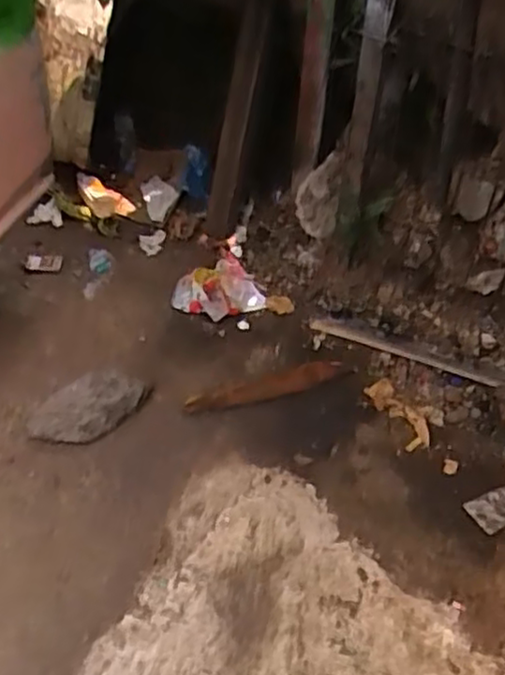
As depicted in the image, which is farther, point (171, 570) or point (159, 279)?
point (159, 279)

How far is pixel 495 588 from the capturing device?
1374mm

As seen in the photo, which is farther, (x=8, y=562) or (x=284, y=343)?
(x=284, y=343)

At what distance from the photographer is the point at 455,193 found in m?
1.664

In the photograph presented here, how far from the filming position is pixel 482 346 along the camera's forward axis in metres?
1.721

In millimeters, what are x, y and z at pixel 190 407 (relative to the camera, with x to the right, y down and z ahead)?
(-145, 164, 1648)

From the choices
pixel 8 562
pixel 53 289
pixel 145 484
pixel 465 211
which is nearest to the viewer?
pixel 8 562

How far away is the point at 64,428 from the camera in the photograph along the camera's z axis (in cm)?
150.9

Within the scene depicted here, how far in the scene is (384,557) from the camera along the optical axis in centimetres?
143.0

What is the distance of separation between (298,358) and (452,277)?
16.95 inches

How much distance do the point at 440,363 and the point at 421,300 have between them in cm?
18.3

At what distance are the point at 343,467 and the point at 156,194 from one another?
102.8 centimetres

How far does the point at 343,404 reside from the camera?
1642mm

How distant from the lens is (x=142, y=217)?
205.7cm

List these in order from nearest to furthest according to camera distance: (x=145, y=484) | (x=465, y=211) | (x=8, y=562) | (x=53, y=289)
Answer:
(x=8, y=562) → (x=145, y=484) → (x=465, y=211) → (x=53, y=289)

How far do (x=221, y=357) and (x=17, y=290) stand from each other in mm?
609

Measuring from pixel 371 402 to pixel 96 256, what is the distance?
834mm

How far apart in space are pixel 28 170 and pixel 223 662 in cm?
104.4

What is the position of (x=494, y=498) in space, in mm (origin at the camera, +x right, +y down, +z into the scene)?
(517, 344, 1486)

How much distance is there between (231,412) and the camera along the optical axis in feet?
5.419

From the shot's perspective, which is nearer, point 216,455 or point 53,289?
point 216,455

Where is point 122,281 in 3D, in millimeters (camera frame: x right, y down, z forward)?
(-353, -149, 1940)

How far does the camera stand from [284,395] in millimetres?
1659
